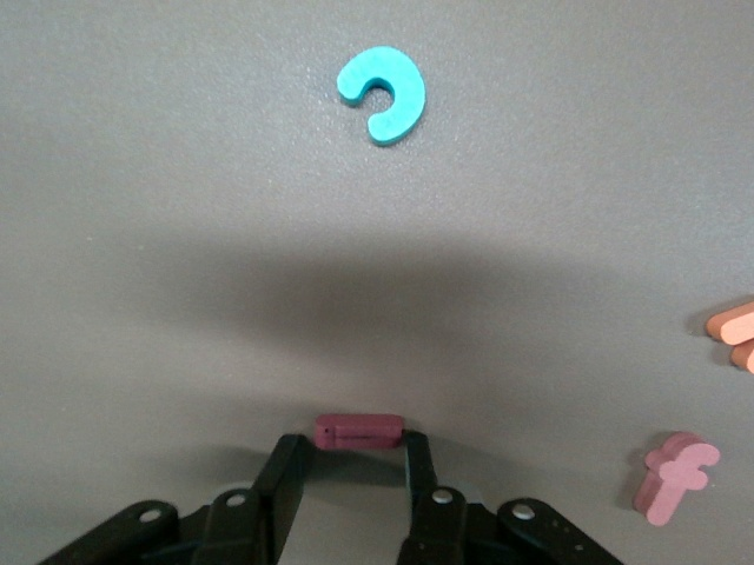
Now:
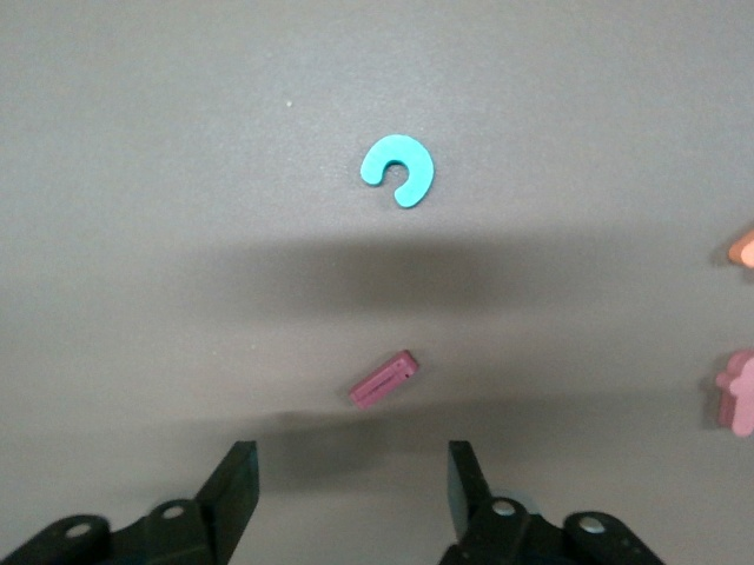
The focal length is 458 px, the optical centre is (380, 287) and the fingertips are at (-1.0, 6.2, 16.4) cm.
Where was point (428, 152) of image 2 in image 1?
[422, 79]
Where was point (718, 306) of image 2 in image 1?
[677, 377]
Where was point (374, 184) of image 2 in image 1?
[349, 99]
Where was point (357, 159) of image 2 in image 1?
[337, 64]
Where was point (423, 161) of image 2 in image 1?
[413, 90]
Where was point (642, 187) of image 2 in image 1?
[645, 218]
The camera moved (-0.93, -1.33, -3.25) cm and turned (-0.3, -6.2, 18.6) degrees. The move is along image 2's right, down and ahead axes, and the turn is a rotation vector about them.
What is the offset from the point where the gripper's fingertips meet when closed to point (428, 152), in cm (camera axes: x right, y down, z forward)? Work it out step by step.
Match in image 1: (422, 79)
Lens distortion: small
Corrected for the turn = (422, 79) rotated by (0.3, 6.2, -18.6) degrees = (402, 64)
Disparity in y = 64 - 152 = -88 px
Pixels from centre = 64 - 287 = -223 px
Depth = (focal length · move down - pixels from centre · move ahead) / disparity = (458 · (-1.33) - (-223) · (-3.25)) / (-88) = (-609.14 - 724.75) / (-88) = -1333.89 / (-88) = 15.2 cm
Right of the camera = (x - centre x) · depth / focal length = (428 - 380) · 15.2 / 458 = 1.6 cm
Down from the camera = (y - centre y) · depth / focal length = (152 - 287) · 15.2 / 458 = -4.5 cm
Offset = (right, down, depth) - fingertips = (1.6, -4.5, 15.2) - (-1.0, 6.2, 16.4) = (2.6, -10.7, -1.2) cm
Would the fingertips close on that exact spot? no
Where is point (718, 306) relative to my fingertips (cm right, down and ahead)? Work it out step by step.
Match in image 1: (677, 377)
Lens distortion: small
Corrected for the turn = (677, 377) rotated by (0.3, 6.2, -18.6) degrees = (767, 266)
Disparity in x = 767 - 718 = 49 px
Pixels from centre = 767 - 380 = 387 px
Depth = (focal length · move right - pixels from centre · move ahead) / disparity = (458 · (-0.93) - 387 · (-3.25)) / 49 = (-425.94 - (-1257.75)) / 49 = 831.81 / 49 = 17.0 cm
Right of the camera ≈ 12.7 cm
Down from the camera ≈ 0.7 cm
Offset = (right, down, depth) - fingertips = (12.7, 0.7, 17.0) - (-1.0, 6.2, 16.4) = (13.7, -5.5, 0.6) cm
Would the fingertips close on that exact spot? no
